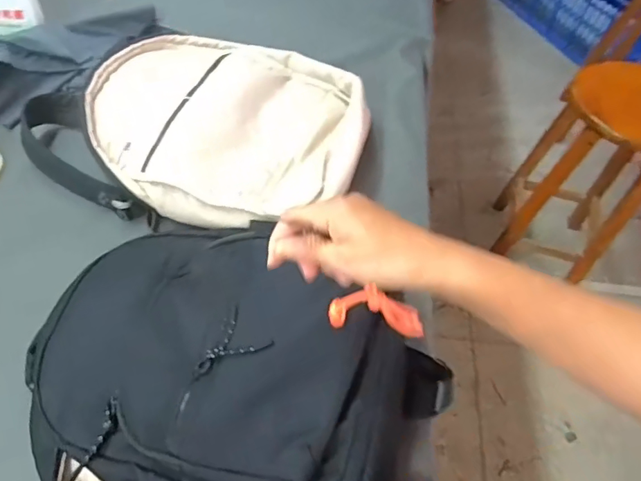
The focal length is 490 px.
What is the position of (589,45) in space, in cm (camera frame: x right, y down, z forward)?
(124.4, -91.2, 238.0)

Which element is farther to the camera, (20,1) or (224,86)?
(20,1)

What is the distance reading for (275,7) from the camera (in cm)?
98.6

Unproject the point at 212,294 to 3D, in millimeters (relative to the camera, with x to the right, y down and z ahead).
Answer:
(-117, 58, 512)

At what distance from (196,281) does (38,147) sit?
0.997ft

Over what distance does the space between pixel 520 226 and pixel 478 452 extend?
664mm

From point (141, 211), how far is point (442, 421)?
1048 millimetres

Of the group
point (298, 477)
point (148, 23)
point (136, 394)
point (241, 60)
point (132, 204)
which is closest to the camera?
point (298, 477)

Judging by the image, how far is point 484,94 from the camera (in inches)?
82.12

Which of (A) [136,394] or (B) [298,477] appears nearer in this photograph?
(B) [298,477]

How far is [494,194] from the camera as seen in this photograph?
186.7 cm

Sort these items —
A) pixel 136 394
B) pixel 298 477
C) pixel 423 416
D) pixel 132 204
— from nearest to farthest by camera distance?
pixel 298 477, pixel 136 394, pixel 423 416, pixel 132 204

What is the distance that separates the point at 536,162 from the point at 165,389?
1.501 m

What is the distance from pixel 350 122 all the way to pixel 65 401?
0.482m

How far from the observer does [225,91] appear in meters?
0.663

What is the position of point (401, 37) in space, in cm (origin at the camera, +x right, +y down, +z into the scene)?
(14.3, -36.7, 89.5)

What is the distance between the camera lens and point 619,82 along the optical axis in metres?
1.216

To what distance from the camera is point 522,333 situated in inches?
12.29

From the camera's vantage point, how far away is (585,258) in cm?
149.7

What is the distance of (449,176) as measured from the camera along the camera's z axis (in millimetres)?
1833

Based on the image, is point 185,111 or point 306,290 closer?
point 306,290

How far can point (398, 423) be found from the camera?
49.0cm

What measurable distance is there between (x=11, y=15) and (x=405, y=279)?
0.814 m
